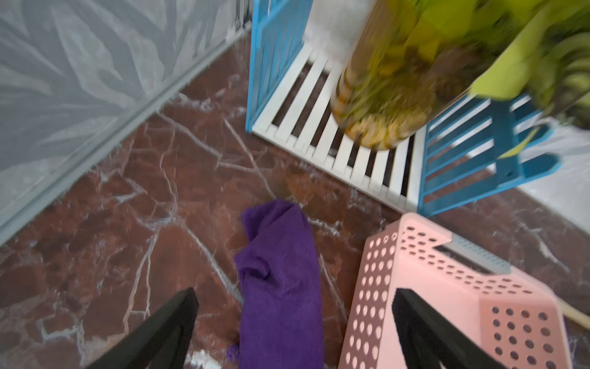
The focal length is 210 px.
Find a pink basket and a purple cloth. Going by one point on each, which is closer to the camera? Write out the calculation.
Pink basket: at (501, 306), depth ≈ 26.8 cm
Purple cloth: at (281, 329), depth ≈ 20.2 cm
Depths: 20.2 < 26.8
Closer to the camera: purple cloth
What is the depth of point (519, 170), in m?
0.20
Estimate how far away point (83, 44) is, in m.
0.23
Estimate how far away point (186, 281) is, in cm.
22.3
